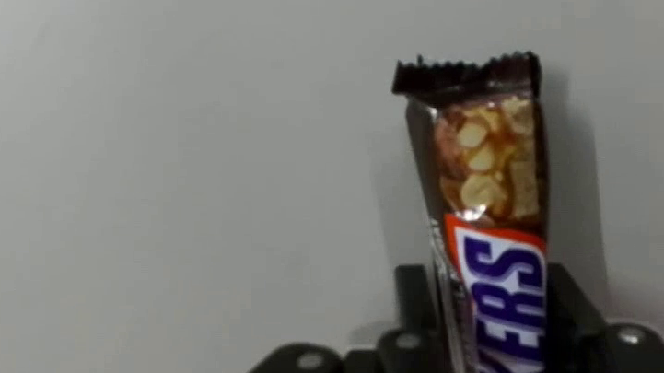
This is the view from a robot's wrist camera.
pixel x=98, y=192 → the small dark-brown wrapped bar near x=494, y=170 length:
10.2 cm
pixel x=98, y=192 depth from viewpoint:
17.9 cm
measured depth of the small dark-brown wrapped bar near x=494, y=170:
14.1 cm
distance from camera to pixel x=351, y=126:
17.1 cm
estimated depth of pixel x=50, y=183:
17.9 cm
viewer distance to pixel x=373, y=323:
17.9 cm
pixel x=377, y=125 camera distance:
17.0 cm
